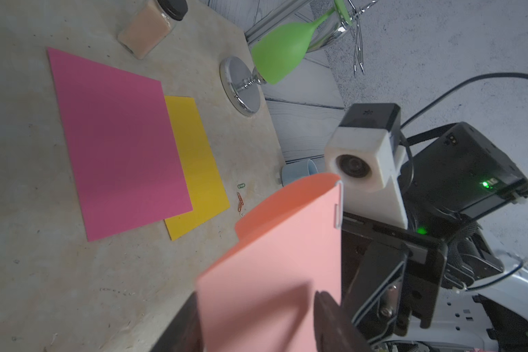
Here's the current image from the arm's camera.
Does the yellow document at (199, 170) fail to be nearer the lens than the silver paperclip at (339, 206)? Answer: yes
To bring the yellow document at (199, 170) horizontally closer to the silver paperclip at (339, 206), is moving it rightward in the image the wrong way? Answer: no
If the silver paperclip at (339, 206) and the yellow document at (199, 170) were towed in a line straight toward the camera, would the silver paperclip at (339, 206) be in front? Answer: yes
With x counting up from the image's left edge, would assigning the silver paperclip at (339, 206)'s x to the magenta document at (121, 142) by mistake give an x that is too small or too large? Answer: too large
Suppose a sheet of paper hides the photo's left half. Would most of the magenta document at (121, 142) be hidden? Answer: yes
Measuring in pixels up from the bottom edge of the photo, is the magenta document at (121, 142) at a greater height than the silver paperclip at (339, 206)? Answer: yes
